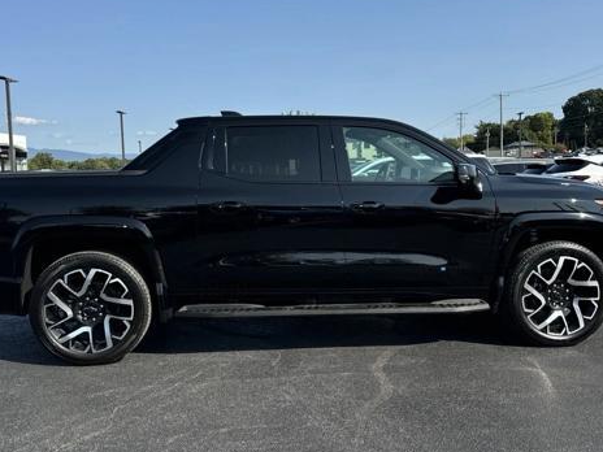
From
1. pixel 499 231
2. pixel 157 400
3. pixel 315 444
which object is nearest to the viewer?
pixel 315 444

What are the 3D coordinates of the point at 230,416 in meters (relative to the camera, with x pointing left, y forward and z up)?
(0.42, 3.38, -1.14)

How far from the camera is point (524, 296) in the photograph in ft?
14.2

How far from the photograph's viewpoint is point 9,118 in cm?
2899

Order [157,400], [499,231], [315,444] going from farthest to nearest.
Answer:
[499,231] → [157,400] → [315,444]

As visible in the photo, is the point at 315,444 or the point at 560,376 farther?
the point at 560,376

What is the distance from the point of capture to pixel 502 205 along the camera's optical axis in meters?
4.23

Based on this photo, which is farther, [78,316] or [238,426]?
[78,316]

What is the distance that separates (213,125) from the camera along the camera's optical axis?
13.9 ft

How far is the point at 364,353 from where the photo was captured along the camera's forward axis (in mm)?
4371

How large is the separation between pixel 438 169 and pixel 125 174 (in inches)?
92.6

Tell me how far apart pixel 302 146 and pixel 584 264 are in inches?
92.3

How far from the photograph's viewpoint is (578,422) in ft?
10.8

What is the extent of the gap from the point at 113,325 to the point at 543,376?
10.1 ft

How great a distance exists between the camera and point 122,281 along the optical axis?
4048mm

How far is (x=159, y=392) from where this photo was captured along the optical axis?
12.2 feet

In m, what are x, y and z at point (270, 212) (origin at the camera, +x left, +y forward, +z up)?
(0.22, 4.04, 0.10)

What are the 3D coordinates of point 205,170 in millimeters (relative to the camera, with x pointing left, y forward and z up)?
(706, 4122, 409)

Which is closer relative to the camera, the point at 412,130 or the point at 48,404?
the point at 48,404

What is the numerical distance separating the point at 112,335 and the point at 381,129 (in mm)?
2546

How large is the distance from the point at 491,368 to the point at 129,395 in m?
2.51

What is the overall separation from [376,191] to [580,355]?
2007 millimetres

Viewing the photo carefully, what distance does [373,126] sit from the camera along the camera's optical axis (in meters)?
4.34
